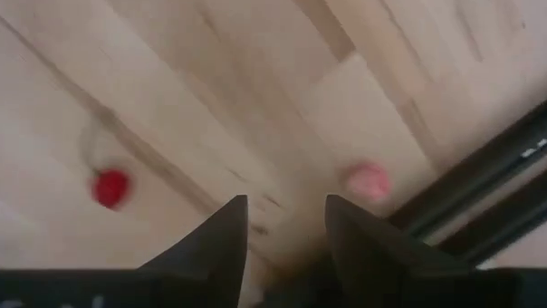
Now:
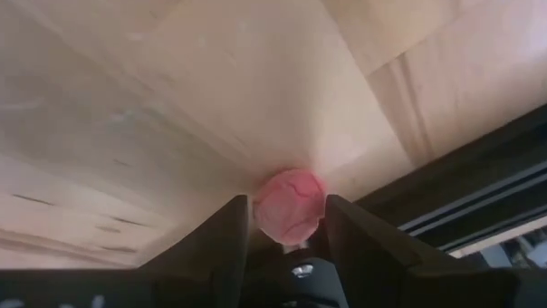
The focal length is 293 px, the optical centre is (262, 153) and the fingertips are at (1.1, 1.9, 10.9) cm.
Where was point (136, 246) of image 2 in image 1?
[269, 228]
